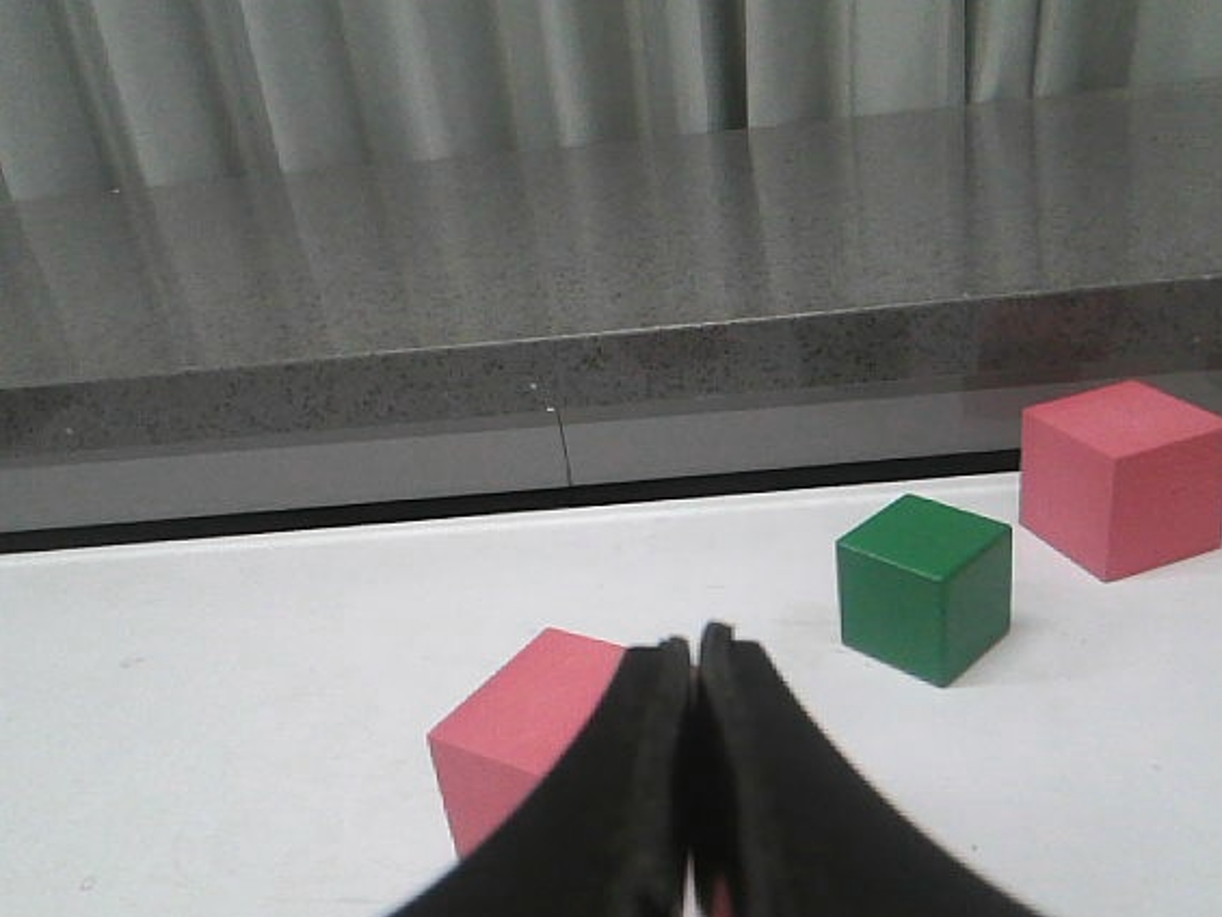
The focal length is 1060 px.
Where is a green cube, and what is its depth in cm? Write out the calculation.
Position in the image: (922, 567)
Edges: (924, 500), (924, 678)
Span in the image = 678 - 500 = 178 px
Real span ~ 7.0 cm
Distance = focal length * real span / span in the image = 1060 * 7.0 / 178 = 41.7 cm
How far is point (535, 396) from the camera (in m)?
0.539
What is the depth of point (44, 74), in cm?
108.1
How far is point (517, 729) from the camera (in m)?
0.313
